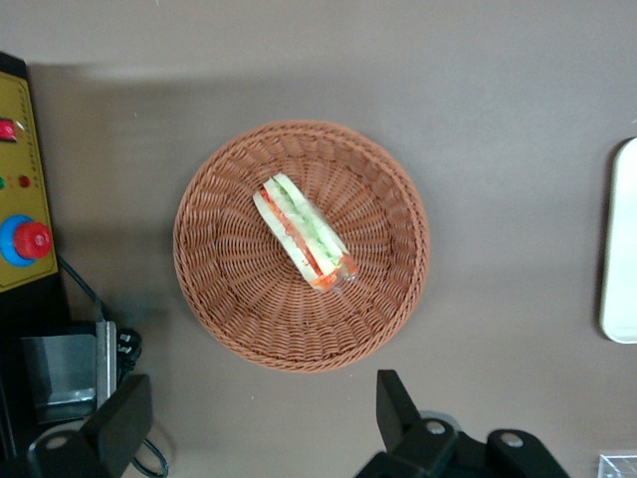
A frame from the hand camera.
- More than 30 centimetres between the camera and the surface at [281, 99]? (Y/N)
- Y
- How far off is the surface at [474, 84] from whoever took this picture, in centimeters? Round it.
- roughly 46 centimetres
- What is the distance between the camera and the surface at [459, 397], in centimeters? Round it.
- roughly 53 centimetres
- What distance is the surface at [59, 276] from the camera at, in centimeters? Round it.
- roughly 50 centimetres
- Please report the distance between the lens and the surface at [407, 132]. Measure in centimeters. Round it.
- roughly 47 centimetres
